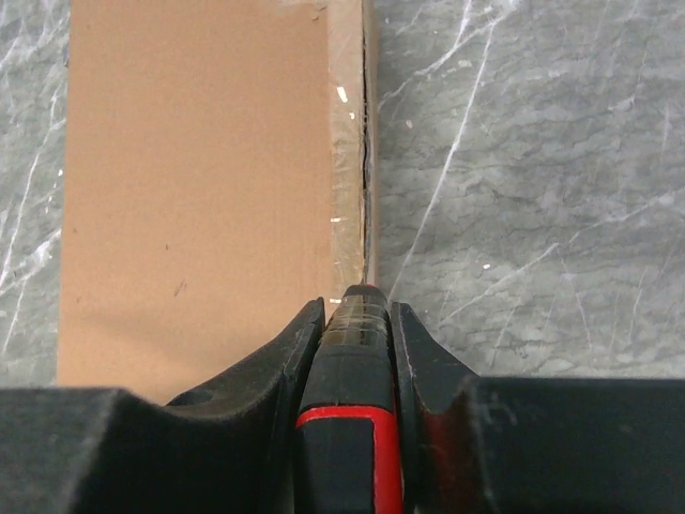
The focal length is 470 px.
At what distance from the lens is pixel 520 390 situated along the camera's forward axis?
33mm

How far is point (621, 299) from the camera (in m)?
0.275

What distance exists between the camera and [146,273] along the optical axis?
274 mm

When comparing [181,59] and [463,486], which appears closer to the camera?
[463,486]

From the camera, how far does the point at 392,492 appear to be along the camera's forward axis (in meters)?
0.071

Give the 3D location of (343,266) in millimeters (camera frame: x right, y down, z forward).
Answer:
(1, 5, 239)

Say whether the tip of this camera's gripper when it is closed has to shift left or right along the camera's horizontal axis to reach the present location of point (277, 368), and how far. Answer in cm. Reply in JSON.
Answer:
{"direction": "left", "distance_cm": 1.9}

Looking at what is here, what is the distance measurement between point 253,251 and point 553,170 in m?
0.194

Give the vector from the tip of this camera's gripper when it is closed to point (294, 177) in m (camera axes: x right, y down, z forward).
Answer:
(-0.032, -0.061, 0.106)

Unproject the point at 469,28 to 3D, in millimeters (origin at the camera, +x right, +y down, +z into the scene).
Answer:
(86, -154, 305)

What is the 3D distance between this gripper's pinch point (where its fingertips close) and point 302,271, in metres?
0.106

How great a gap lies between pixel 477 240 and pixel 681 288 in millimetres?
127

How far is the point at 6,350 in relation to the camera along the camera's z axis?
0.364m

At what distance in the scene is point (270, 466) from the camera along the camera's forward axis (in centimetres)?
7.4

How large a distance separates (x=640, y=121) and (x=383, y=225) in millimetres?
177

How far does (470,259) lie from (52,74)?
343 mm

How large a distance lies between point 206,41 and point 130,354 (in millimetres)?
184

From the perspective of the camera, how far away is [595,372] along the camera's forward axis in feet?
0.905

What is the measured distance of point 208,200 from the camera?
26.6 centimetres

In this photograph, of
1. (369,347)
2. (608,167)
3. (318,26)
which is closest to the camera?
(369,347)

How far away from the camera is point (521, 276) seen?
28.9 centimetres

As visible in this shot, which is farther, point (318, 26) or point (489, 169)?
point (489, 169)

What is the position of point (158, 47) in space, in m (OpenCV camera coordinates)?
(-0.106, -0.122, 0.278)

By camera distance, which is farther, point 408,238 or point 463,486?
point 408,238

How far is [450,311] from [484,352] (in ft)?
0.112

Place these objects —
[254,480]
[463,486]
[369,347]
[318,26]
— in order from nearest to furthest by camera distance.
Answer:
[463,486] < [254,480] < [369,347] < [318,26]

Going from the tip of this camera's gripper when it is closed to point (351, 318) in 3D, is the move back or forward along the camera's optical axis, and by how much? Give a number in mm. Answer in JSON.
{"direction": "back", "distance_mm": 24}
